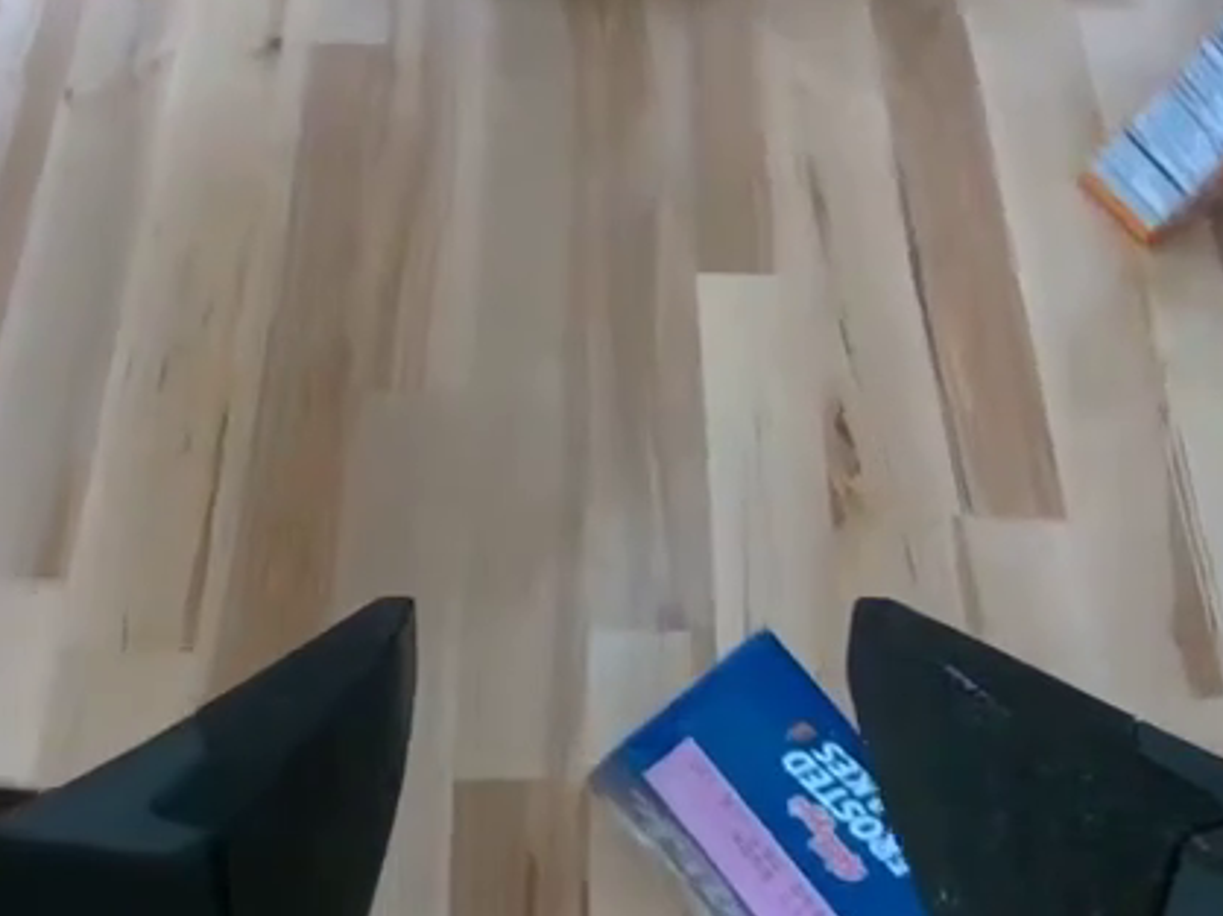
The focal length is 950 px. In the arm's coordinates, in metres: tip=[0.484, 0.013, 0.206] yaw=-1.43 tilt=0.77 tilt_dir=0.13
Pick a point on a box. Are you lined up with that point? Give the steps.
Box: pixel (770, 853)
Spot straight below the gripper: (603, 768)
Offset right in the image: about 0.032 m
Offset up in the image: about -0.019 m
Image right, in the arm's axes = (cos(yaw), sin(yaw)) = (cos(-1.43), sin(-1.43)) = (0.140, -0.990)
Image up, in the arm's axes = (-sin(yaw), cos(yaw)) = (0.990, 0.140)
Move = offset right * image right + offset up * image up = 0.032 * (0.140, -0.990) + (-0.019) * (0.990, 0.140) = (-0.014, -0.034) m
Target = tip + move = (0.484, 0.013) + (-0.014, -0.034) = (0.470, -0.021) m
Length of the move = sqrt((-0.014)^2 + (-0.034)^2) = 0.037 m
Lined up (within 0.02 m)? 0.037 >= 0.02, so no
